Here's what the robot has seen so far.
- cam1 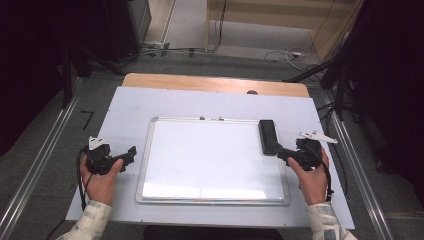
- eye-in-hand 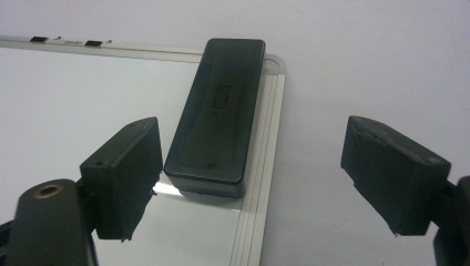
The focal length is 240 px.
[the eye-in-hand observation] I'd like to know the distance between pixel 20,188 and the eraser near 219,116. 16 cm.
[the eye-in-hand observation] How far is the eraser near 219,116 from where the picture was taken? 16 cm.
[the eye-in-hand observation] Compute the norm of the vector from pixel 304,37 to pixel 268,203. 18 cm.
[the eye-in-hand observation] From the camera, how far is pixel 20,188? 18 cm.
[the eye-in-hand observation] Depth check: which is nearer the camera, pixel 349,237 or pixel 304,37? Pixel 349,237.
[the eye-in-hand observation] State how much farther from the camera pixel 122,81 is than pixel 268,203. 6 cm.
